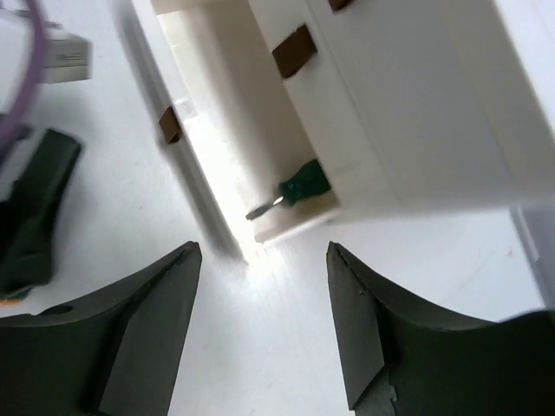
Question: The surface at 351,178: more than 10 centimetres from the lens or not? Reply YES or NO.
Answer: YES

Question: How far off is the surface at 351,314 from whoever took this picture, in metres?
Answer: about 0.107 metres

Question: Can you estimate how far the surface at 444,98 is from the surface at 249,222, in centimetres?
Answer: about 21.9 centimetres

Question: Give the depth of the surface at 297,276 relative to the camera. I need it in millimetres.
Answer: about 345 millimetres

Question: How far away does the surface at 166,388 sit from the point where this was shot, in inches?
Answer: about 4.3 inches

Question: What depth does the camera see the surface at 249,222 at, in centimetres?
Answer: about 33.5 centimetres

